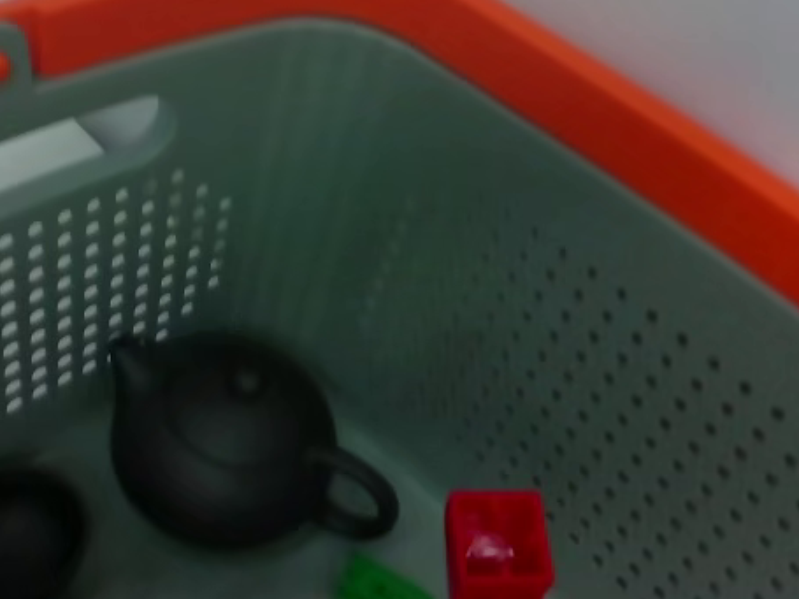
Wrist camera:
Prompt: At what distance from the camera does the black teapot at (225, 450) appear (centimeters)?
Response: 35.8 cm

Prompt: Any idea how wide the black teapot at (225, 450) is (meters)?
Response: 0.081 m

